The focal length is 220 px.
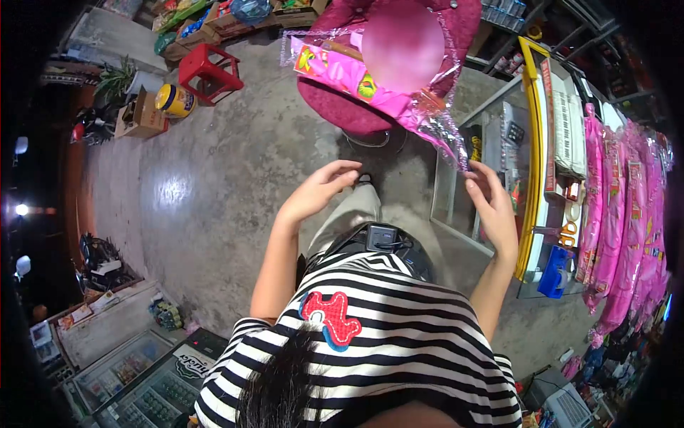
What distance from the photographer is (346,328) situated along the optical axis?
7.14 inches

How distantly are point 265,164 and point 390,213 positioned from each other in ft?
3.03

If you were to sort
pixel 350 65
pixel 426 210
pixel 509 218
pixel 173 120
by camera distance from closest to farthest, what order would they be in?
pixel 509 218
pixel 350 65
pixel 426 210
pixel 173 120

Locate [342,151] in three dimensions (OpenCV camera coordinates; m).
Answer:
(-0.014, -0.434, 1.339)

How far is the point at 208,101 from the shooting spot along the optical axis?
1.40 meters

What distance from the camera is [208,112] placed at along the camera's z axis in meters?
1.44

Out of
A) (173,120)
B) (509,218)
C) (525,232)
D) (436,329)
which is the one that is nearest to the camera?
(436,329)

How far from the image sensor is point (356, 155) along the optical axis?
4.354ft

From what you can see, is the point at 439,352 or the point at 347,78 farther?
the point at 347,78

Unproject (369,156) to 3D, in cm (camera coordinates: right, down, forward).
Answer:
(15.2, -38.5, 128.8)

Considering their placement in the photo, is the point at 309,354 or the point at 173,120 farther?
the point at 173,120

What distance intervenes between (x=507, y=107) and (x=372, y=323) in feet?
2.12

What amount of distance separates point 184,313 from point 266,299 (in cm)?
258.9

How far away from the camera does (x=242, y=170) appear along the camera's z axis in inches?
58.43

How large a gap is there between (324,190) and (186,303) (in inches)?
97.51

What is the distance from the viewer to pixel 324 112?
54.1 cm

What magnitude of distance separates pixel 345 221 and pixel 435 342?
43.2 centimetres

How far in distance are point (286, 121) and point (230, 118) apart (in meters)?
0.51

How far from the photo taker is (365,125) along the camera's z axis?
1.721ft

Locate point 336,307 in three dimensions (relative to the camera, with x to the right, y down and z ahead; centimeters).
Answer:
(-0.8, 8.3, 19.8)

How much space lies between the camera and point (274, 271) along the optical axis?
1.075 feet

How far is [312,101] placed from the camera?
53.6 centimetres
